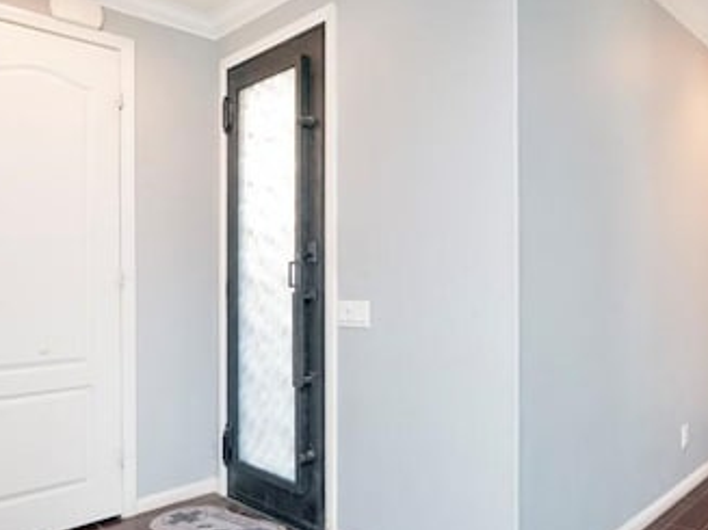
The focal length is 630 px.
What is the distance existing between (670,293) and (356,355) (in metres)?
1.75

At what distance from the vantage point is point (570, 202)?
2.48m

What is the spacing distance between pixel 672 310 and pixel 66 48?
3390mm

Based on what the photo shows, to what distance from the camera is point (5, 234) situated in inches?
126

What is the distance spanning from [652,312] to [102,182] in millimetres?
2895

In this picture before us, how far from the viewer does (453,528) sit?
2.42 metres

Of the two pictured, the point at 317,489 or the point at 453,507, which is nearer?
the point at 453,507

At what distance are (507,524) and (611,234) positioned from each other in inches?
53.0

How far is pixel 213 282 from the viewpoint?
3851 millimetres

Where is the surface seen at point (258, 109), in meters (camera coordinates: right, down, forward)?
(-0.49, -0.84, 3.55)

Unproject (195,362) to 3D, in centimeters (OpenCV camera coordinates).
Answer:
(-88, 56, 380)

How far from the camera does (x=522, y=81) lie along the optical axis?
7.31ft

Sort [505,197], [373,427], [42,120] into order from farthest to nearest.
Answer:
[42,120] → [373,427] → [505,197]

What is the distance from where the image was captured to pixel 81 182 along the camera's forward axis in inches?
134

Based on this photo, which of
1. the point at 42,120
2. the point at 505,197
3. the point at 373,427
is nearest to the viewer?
the point at 505,197

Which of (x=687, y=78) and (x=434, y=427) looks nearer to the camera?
(x=434, y=427)

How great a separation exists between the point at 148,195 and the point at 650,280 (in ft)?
8.87

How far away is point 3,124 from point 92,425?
150 centimetres

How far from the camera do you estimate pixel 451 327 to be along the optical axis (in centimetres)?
244

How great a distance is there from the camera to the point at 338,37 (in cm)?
300

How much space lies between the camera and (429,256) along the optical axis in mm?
2533

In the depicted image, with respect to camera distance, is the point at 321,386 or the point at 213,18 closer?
the point at 321,386

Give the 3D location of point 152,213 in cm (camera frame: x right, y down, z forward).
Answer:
(-106, -28, 366)
